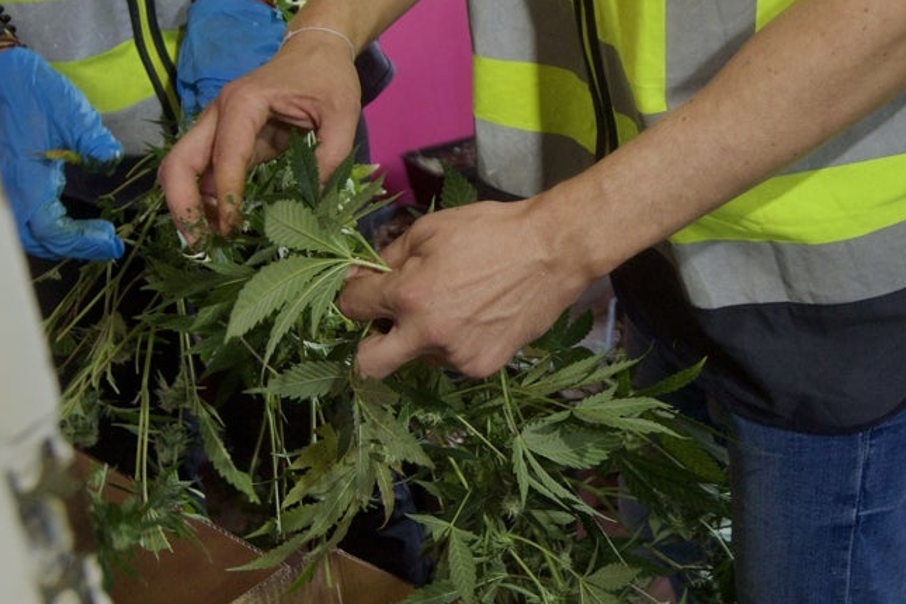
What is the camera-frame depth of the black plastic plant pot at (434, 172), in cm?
355.7
